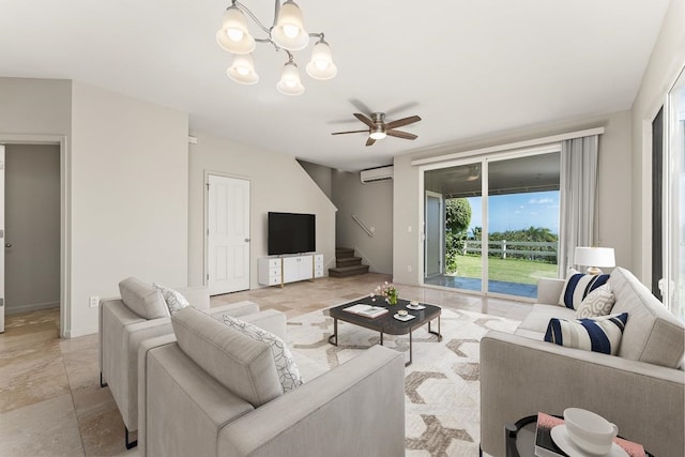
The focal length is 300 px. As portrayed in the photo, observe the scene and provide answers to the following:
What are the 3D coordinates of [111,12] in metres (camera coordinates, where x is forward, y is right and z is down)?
(2.09, -1.63, -1.53)

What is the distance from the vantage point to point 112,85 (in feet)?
10.4

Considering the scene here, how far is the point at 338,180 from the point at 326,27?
19.6 ft

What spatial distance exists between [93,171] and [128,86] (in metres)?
1.00

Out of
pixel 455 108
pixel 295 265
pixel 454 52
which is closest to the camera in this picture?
pixel 454 52

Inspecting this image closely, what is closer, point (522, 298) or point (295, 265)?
point (522, 298)

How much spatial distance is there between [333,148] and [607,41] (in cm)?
393

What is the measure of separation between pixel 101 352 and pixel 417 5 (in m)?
3.22

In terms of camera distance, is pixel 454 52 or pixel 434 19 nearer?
pixel 434 19

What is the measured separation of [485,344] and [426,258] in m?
4.53

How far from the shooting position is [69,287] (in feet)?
10.00

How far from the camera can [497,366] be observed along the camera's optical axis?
1367 mm

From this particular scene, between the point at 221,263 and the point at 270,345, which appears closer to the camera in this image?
the point at 270,345

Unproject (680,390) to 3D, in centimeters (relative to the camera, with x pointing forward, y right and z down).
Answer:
(101, 115, 55)

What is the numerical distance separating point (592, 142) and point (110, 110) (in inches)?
232

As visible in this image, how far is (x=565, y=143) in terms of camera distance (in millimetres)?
4121

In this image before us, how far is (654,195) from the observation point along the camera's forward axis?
2.83 meters

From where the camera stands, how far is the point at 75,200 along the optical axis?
305 centimetres

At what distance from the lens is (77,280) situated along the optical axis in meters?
3.08

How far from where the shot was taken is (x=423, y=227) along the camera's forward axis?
18.9ft

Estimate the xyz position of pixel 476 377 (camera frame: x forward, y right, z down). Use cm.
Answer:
(223, 101, 112)

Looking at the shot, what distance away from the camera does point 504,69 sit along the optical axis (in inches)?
110

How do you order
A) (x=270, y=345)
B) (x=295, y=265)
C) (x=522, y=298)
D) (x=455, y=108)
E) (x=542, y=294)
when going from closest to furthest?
(x=270, y=345), (x=542, y=294), (x=455, y=108), (x=522, y=298), (x=295, y=265)
